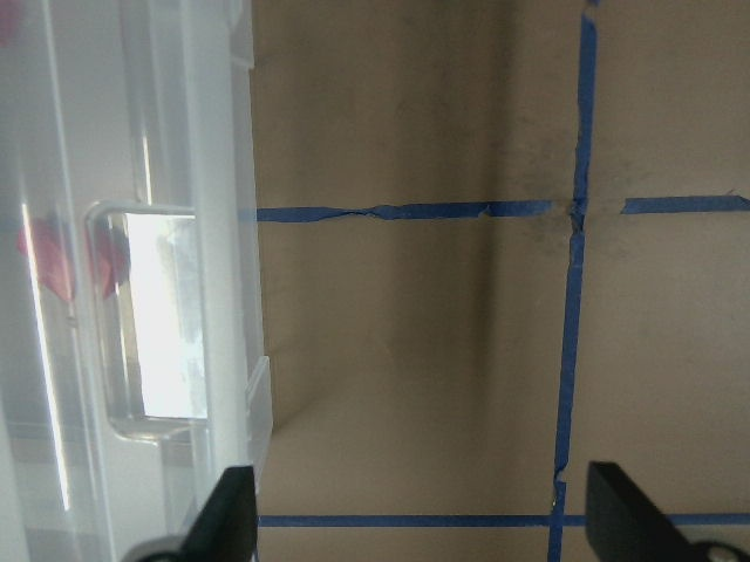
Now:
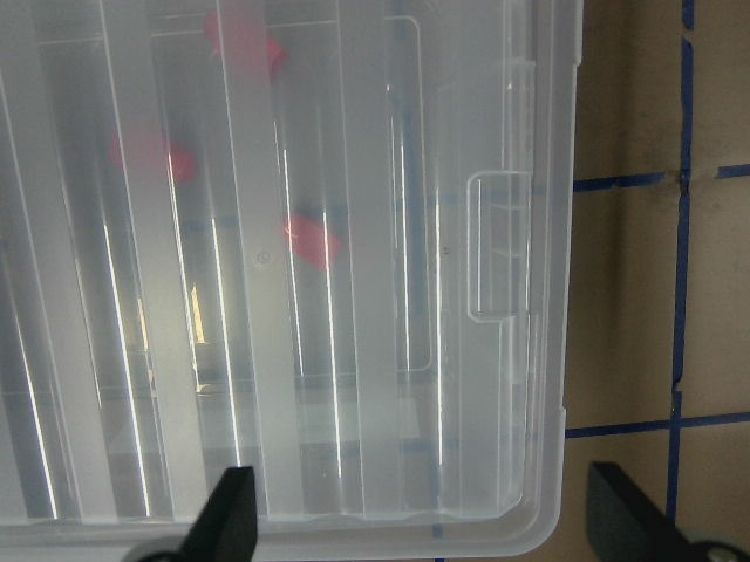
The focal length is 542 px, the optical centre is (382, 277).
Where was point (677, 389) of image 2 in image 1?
[561, 479]
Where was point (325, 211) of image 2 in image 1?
out of view
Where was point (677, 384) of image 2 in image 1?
[561, 473]
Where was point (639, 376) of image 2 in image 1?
[511, 459]
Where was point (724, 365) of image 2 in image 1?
[623, 455]
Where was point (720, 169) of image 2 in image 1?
[627, 201]
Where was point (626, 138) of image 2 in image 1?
[500, 151]
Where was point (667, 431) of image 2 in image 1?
[546, 529]
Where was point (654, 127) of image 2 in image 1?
[539, 137]
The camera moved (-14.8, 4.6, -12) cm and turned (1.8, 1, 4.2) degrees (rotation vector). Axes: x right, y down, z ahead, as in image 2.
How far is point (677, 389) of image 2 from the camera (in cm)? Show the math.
Same point in image 1: (561, 479)
Lens distortion: small
With the camera's turn undone = (561, 479) rotated by (-1.8, -1, -4.2) degrees = (568, 484)
Disparity in x = 568 - 677 = -109 px
Pixels from centre = 568 - 382 = 186 px
Depth = (focal length × move right - pixels from centre × move ahead) / disparity = (542 × (-14.8) - 186 × (-12)) / (-109) = (-8021.6 - (-2232)) / (-109) = -5789.6 / (-109) = 53.1 cm
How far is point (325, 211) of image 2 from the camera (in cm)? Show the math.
Same point in image 1: out of view, so can't triangulate
Estimated depth ≈ 33.8 cm
